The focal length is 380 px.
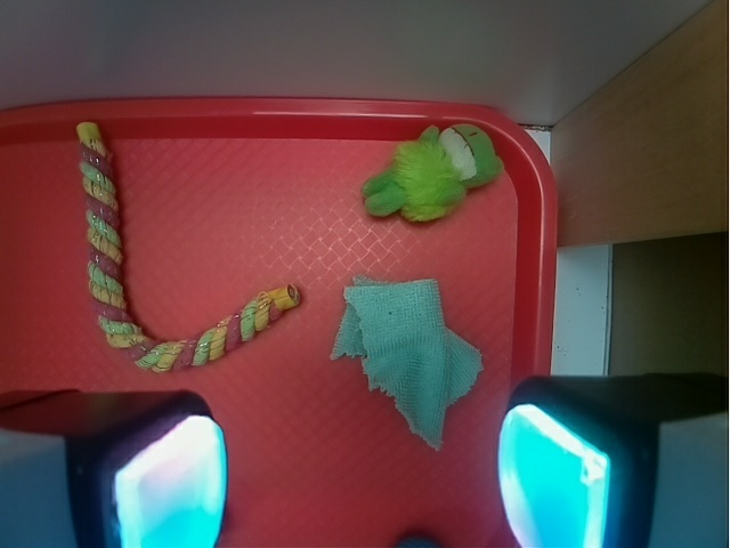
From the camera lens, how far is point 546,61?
173 millimetres

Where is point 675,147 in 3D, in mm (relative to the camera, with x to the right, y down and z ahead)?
(134, -54, 140)

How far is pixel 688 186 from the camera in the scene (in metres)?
0.134

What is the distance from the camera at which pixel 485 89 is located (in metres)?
0.204

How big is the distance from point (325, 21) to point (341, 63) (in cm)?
3.2

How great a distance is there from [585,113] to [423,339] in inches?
6.19

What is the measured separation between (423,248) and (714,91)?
0.496 ft

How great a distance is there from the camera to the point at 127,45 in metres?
0.170

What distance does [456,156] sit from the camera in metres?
0.201

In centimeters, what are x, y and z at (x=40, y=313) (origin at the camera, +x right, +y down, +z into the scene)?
(-20.1, 2.2, 23.3)

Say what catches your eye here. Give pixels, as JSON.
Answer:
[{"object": "rope", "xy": [114, 287]}]

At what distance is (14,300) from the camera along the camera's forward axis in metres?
0.234

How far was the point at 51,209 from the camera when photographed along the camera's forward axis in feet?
0.761

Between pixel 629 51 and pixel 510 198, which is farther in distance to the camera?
pixel 510 198

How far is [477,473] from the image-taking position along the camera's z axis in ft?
0.763

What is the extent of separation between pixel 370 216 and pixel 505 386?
13.5 cm

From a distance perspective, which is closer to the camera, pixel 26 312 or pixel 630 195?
pixel 630 195
